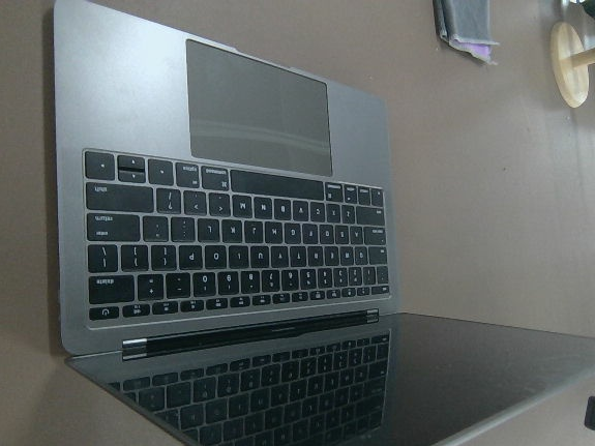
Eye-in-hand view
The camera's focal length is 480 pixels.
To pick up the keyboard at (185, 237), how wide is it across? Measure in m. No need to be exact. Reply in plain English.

A grasp on the keyboard at (185, 237) requires a jaw opening of about 0.10 m.

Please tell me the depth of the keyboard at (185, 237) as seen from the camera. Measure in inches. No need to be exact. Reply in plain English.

Seen from the camera, the keyboard at (185, 237) lies at a depth of 13 in.

